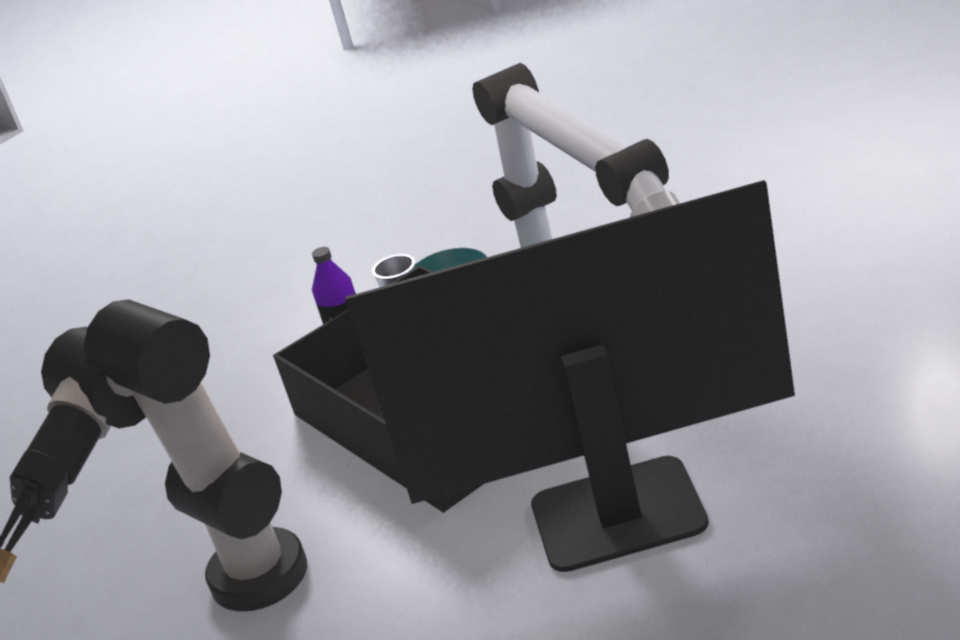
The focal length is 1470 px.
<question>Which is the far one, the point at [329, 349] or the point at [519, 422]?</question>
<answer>The point at [329, 349].</answer>
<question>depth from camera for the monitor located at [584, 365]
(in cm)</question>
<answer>Around 183cm.</answer>
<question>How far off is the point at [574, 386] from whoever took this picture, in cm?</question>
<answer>Around 185cm.</answer>
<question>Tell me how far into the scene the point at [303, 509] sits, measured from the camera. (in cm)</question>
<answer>Around 217cm.</answer>
